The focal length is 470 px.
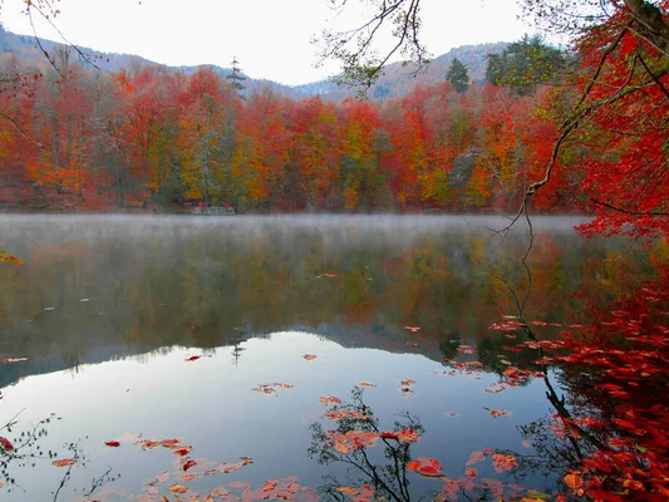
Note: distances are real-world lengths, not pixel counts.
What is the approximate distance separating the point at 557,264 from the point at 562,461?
49.3 ft

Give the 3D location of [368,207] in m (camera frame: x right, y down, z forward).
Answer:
(4.32, -5.55, 60.32)

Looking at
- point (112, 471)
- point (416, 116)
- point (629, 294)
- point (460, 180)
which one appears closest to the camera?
point (112, 471)

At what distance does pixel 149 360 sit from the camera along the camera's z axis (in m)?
6.86

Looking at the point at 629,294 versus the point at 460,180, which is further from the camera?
the point at 460,180

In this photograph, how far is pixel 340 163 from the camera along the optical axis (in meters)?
57.9

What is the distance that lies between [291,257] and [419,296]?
7.85m

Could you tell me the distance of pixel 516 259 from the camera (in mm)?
19458

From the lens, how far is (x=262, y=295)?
38.2 feet

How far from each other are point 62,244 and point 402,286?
1622cm

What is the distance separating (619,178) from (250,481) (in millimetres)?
10416

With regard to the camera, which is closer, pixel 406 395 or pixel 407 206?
pixel 406 395

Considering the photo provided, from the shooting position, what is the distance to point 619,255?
64.9 feet

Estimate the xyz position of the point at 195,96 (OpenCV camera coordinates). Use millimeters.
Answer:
(-17793, -19782, 59768)

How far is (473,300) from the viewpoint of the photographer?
11168mm

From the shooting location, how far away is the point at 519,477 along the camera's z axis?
3875 mm

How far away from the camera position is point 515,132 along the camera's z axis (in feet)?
136

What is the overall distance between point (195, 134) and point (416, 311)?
4473 centimetres

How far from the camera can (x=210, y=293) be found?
11588 mm

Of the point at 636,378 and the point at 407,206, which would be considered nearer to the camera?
the point at 636,378

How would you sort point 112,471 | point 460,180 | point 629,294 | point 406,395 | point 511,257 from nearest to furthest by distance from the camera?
point 112,471 < point 406,395 < point 629,294 < point 511,257 < point 460,180

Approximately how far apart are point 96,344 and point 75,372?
49.5 inches

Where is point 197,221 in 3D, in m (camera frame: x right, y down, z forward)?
(-12.13, -2.62, 41.51)
